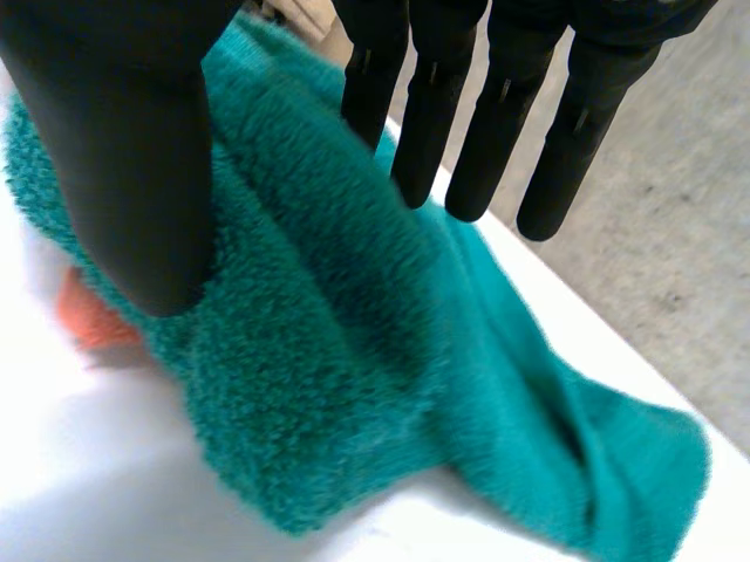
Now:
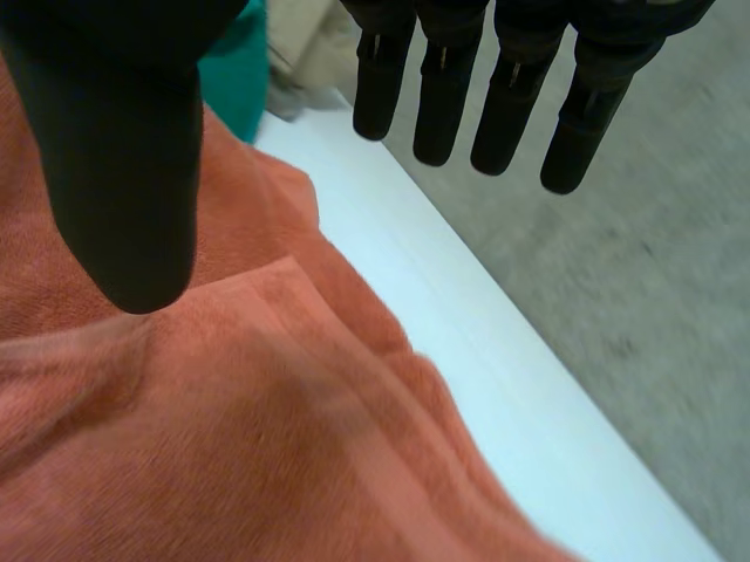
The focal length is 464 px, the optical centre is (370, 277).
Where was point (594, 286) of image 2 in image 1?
[634, 242]
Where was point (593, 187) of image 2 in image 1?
[625, 145]
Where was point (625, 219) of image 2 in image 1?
[660, 172]
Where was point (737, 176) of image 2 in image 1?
out of view
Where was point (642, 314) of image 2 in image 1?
[687, 264]
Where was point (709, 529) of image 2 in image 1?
out of view
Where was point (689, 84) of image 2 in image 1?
[716, 34]
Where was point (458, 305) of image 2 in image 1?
[505, 262]
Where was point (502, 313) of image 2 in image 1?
[543, 275]
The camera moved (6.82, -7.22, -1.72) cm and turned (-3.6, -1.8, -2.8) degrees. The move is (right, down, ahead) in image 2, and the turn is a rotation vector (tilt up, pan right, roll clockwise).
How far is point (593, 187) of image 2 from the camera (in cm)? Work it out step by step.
Same point in image 1: (625, 145)
Lens distortion: small
With the camera's turn undone = (625, 145) rotated by (3.6, 1.8, 2.8) degrees = (657, 124)
Shift in x = 657 - 593 = 64 px
Pixels from centre = 657 - 370 = 287 px
Depth = (focal length * move right - pixels from centre * move ahead) / shift = (464 * 6.82 - 287 * (-1.72)) / 64 = (3164.48 - (-493.64)) / 64 = 3658.12 / 64 = 57.2 cm
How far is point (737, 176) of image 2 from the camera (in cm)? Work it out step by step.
Same point in image 1: out of view, so can't triangulate
Depth by eye ~ 47.2 cm
